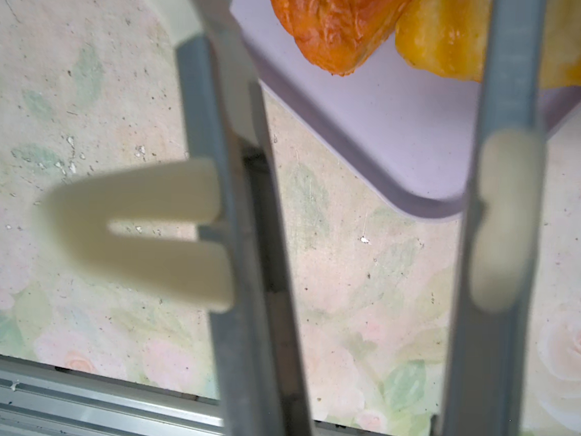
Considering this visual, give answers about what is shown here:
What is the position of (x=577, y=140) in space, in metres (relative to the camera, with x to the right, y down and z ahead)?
(0.144, -0.037, 0.152)

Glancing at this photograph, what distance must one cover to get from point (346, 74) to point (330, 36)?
0.069 feet

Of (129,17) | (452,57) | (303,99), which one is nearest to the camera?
(452,57)

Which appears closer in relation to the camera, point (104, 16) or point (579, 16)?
point (579, 16)

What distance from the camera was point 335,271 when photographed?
0.218 metres

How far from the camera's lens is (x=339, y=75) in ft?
0.586

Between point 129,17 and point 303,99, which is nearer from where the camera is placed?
point 303,99

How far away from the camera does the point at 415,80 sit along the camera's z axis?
167mm

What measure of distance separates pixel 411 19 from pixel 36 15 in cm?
20.4

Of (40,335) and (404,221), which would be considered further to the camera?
(40,335)

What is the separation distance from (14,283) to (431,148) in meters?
0.319

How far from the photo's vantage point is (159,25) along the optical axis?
0.670 ft

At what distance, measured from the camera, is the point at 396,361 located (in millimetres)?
226

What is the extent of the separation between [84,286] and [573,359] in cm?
34.3

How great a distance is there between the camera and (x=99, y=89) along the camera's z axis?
0.749ft

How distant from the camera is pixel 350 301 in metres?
0.222

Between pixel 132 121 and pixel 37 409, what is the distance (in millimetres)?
285

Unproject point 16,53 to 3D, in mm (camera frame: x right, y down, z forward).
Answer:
(-150, -86, 237)

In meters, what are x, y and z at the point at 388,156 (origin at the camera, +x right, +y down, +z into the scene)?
(0.054, -0.031, 0.183)

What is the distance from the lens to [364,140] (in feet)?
0.605

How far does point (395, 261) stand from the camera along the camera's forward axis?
203 millimetres

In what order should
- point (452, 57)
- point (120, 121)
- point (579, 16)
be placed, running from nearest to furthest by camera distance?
point (579, 16) → point (452, 57) → point (120, 121)

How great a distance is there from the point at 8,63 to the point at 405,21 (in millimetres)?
228
